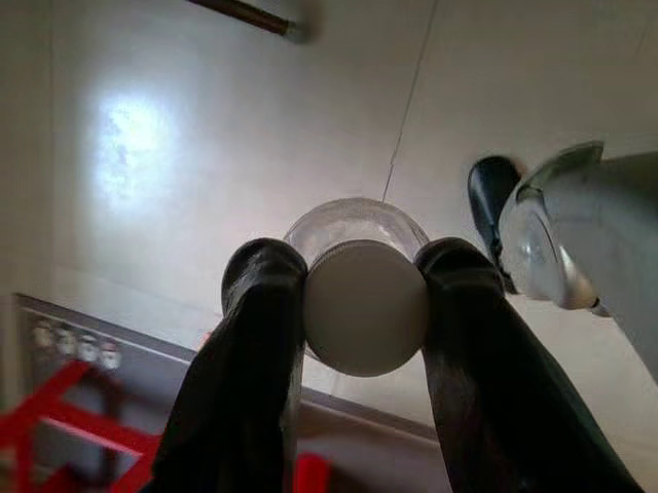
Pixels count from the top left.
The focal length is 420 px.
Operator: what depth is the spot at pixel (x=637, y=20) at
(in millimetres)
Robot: 526
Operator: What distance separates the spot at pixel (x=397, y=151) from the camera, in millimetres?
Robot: 625
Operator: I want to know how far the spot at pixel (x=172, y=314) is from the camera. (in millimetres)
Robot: 790
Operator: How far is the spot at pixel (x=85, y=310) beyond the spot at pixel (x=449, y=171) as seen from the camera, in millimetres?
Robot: 229
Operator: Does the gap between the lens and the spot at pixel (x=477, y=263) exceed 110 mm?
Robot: No.
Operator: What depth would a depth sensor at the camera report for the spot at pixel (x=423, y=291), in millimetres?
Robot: 84
